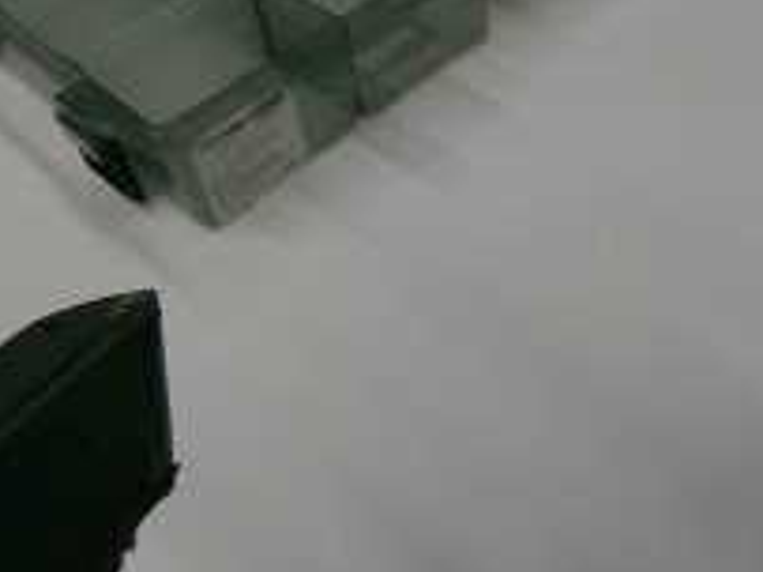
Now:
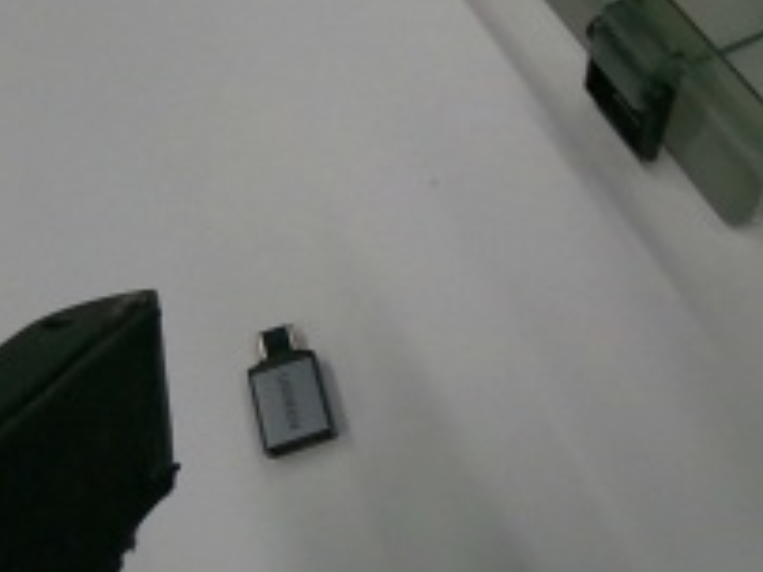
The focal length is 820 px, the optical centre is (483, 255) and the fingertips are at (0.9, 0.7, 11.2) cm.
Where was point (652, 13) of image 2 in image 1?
[85, 92]
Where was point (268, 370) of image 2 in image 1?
out of view
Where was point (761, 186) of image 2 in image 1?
[201, 187]
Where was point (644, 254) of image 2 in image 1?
[144, 268]
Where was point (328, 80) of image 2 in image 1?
out of view
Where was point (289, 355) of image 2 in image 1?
out of view
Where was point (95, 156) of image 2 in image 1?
out of view
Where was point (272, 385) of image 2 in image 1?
out of view
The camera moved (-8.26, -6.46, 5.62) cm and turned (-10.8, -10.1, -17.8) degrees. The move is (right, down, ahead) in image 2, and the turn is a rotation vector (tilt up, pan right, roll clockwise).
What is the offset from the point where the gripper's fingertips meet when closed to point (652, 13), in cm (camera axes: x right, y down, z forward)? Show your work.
Same point in image 1: (85, 92)
Lens distortion: small
Corrected for the turn = (85, 92) rotated by (10.8, 10.1, 17.8) degrees = (320, -155)
Parallax in x = 320 - 652 = -332 px
Pixels from centre = 320 - 483 = -163 px
Depth = (focal length × move right - pixels from centre × move ahead) / parallax = (820 × (-8.26) - (-163) × 5.62) / (-332) = (-6773.2 - (-916.06)) / (-332) = -5857.14 / (-332) = 17.6 cm
Right of the camera = (x - centre x) × depth / focal length = (652 - 483) × 17.6 / 820 = 3.6 cm
Down from the camera = (y - centre y) × depth / focal length = (13 - 255) × 17.6 / 820 = -5.2 cm
Offset = (right, down, depth) - fingertips = (3.6, -5.2, 17.6) - (0.9, 0.7, 11.2) = (2.7, -5.9, 6.4) cm
Would closing now pinch that exact spot? no
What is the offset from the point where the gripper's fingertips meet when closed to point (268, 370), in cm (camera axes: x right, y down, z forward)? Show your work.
Same point in image 1: out of view, so can't triangulate
Estimated depth ≈ 16.6 cm
Right of the camera = (x - centre x) × depth / focal length = (268 - 483) × 16.6 / 820 = -4.4 cm
Down from the camera = (y - centre y) × depth / focal length = (370 - 255) × 16.6 / 820 = 2.3 cm
Offset = (right, down, depth) - fingertips = (-4.4, 2.3, 16.6) - (0.9, 0.7, 11.2) = (-5.3, 1.6, 5.4) cm
Would closing now pinch that exact spot? no
